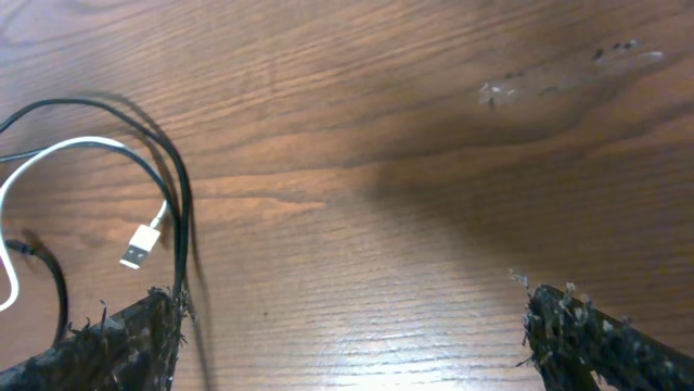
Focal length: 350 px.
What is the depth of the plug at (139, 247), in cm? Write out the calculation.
Physical span ~ 3.3 cm
Edges: (128, 266), (151, 228)
Span in pixels = sqrt((151 - 128)**2 + (266 - 228)**2) = 44 px
Distance = focal length * physical span / span in pixels = 350 * 3.3 / 44 = 26.2 cm
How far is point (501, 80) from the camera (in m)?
0.188
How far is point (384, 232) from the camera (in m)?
0.194
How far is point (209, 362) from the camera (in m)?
0.216
